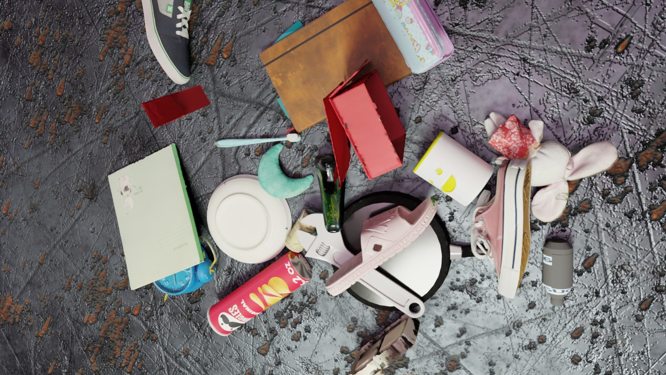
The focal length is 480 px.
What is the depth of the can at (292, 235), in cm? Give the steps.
Edges: (309, 211), (286, 248)
Actual size parallel to the image plane ≈ 8.3 cm
Apparent size = √((309 - 286)² + (248 - 211)²) = 44 px
Depth = focal length × actual size / apparent size = 480 × 8.3 / 44 = 90.5 cm
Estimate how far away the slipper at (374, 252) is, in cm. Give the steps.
Edges: (326, 282), (437, 204)
Actual size parallel to the image plane ≈ 22.9 cm
Apparent size = √((437 - 326)² + (282 - 204)²) = 136 px
Depth = focal length × actual size / apparent size = 480 × 22.9 / 136 = 80.8 cm
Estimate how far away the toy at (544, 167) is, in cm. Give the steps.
Edges: (485, 119), (566, 204)
Actual size parallel to the image plane ≈ 18.8 cm
Apparent size = √((566 - 485)² + (204 - 119)²) = 117 px
Depth = focal length × actual size / apparent size = 480 × 18.8 / 117 = 77.1 cm
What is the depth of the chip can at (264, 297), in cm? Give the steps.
Edges: (210, 327), (307, 261)
Actual size parallel to the image plane ≈ 23.0 cm
Apparent size = √((307 - 210)² + (327 - 261)²) = 117 px
Depth = focal length × actual size / apparent size = 480 × 23.0 / 117 = 94.4 cm
